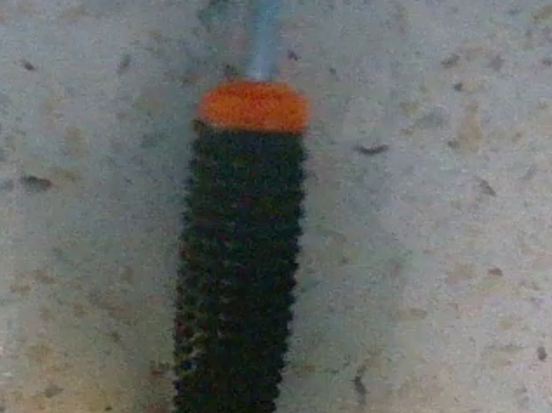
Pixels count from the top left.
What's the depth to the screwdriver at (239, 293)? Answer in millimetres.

70 millimetres

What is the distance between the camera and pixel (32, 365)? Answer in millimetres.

84 millimetres

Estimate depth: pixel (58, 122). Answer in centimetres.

7.5 centimetres

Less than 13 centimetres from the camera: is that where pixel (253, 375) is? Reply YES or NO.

YES

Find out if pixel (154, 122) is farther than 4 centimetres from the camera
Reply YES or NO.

YES

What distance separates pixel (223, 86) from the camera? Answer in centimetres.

7.3 centimetres

